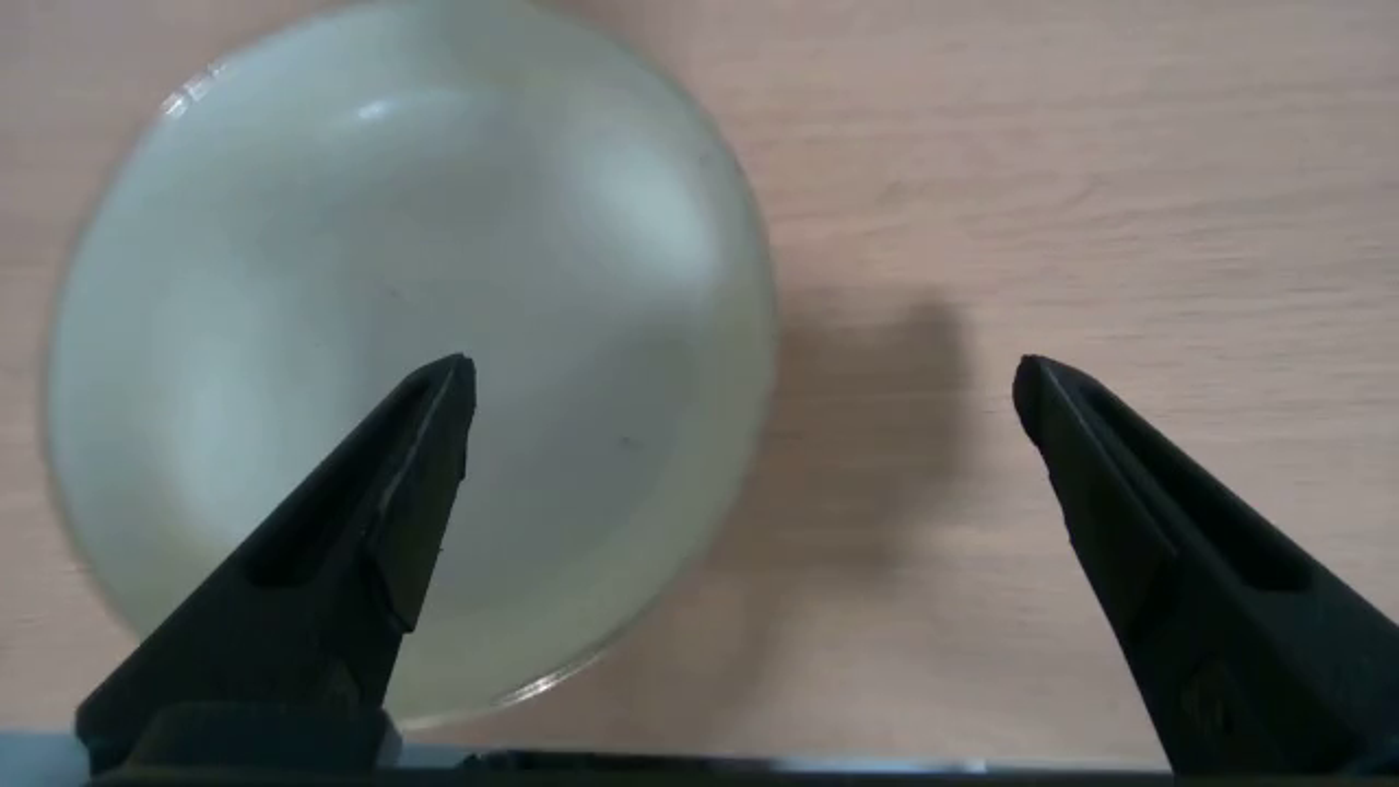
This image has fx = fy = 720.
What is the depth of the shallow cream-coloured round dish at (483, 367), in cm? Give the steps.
Real span ≈ 17.4 cm
Edges: (85, 234), (748, 457)
Span in the image = sqrt((748 - 85)^2 + (457 - 234)^2) = 699 px
Depth = focal length * real span / span in the image = 720 * 17.4 / 699 = 17.9 cm
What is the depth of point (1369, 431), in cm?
15.6
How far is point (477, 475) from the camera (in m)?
0.172
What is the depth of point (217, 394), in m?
0.182
